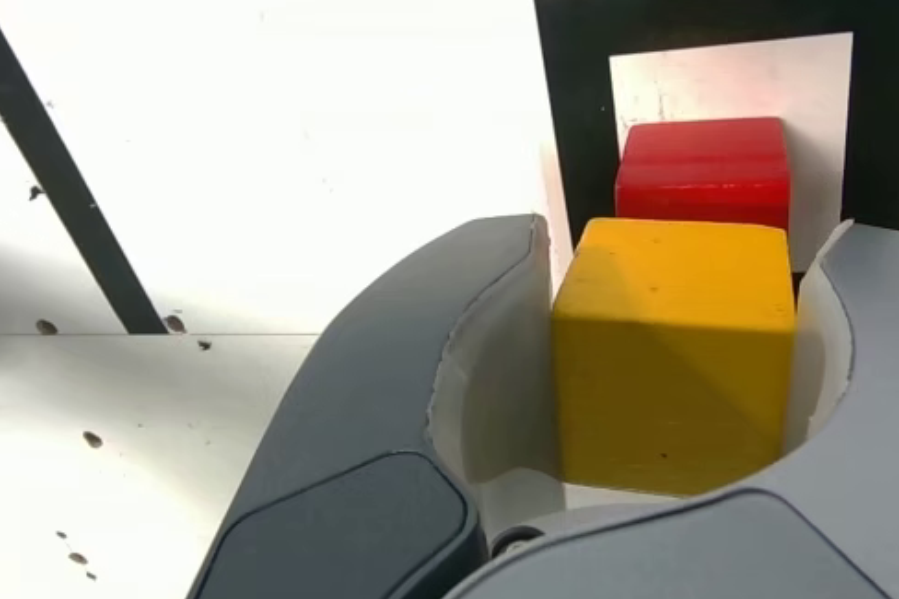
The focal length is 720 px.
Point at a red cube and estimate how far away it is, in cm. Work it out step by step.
Location: (704, 172)
Edge pixels: (621, 161), (790, 174)
Size in pixels = sqrt((790 - 621)**2 + (174 - 161)**2) = 169 px
Physical size ~ 4.0 cm
Distance = focal length * physical size / size in pixels = 720 * 4.0 / 169 = 17.0 cm
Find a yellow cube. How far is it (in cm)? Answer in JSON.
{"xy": [671, 352], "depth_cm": 11.1}
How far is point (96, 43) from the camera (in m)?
0.219
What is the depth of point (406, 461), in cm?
7.4
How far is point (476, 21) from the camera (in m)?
0.193
